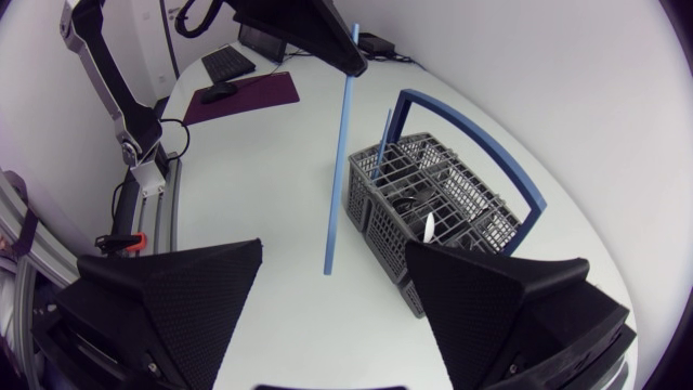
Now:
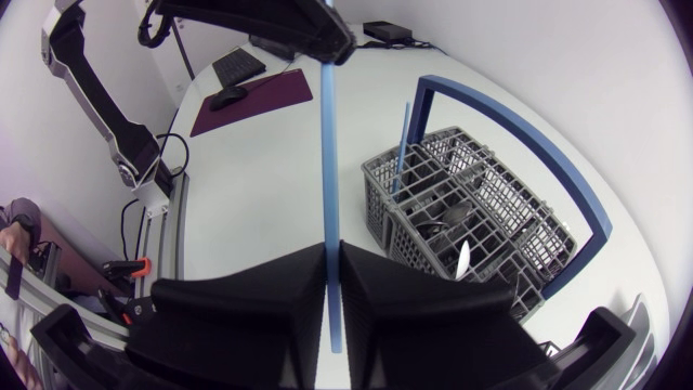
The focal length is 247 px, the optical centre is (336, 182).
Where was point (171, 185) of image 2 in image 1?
[167, 168]
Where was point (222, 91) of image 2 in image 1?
[214, 86]
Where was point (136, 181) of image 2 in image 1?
[138, 160]
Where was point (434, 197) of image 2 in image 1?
[406, 184]
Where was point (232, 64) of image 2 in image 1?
[222, 61]
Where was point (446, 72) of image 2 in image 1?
[423, 85]
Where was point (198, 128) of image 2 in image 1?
[189, 118]
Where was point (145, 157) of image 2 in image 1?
[149, 138]
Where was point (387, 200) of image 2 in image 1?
[369, 184]
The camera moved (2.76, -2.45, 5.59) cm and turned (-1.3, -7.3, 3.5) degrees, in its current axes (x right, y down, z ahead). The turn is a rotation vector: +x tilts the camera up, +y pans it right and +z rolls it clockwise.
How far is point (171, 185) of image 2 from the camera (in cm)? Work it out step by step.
Match in image 1: (167, 168)
Lens distortion: too large to triangulate
Depth ≈ 38.7 cm
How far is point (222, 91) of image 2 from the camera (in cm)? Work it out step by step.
Match in image 1: (214, 86)
Lens distortion: too large to triangulate
Depth ≈ 64.3 cm
